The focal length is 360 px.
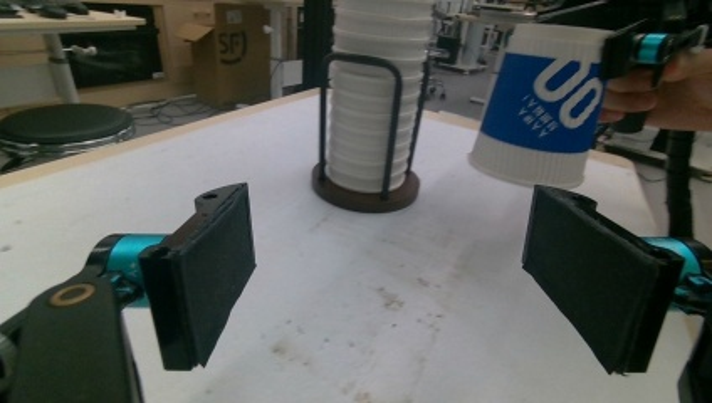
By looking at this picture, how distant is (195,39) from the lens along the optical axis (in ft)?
7.192

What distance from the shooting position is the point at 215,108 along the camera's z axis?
246.4 centimetres

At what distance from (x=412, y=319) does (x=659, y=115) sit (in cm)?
26.3

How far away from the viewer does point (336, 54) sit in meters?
0.282

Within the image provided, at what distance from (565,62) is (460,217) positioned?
6.35 inches

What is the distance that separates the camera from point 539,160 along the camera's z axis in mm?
226

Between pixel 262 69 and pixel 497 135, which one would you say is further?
pixel 262 69

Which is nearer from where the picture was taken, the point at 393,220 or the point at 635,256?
the point at 635,256

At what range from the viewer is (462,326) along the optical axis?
0.219 meters

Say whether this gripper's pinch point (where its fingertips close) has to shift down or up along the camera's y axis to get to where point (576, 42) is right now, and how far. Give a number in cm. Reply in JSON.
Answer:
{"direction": "up", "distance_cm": 9.3}

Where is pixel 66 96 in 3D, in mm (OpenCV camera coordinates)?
(-1218, -436, 1522)

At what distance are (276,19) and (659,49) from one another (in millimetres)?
2151

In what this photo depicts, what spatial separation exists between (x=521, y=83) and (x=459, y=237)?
0.133m

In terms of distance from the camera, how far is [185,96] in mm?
2624

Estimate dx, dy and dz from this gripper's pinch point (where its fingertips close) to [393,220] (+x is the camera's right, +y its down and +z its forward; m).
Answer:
(0.023, 0.012, 0.204)

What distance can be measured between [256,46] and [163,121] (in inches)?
31.44

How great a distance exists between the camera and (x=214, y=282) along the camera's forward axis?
0.073 meters

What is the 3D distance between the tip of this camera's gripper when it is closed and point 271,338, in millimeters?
125

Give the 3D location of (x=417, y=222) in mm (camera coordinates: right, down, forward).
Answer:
(54, 20, 319)

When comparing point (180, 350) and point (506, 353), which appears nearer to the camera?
point (180, 350)

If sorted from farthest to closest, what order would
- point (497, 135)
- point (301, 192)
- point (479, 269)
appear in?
1. point (301, 192)
2. point (479, 269)
3. point (497, 135)

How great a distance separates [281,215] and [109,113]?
3.506 feet

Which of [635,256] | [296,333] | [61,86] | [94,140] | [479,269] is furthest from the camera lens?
[61,86]

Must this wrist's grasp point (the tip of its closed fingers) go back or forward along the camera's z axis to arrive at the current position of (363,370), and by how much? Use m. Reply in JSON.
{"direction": "forward", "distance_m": 0.075}

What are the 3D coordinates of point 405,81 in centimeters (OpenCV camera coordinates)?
(4.0, -9.3, 28.7)

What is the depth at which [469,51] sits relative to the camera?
4.080 meters

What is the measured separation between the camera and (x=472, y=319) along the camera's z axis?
225mm
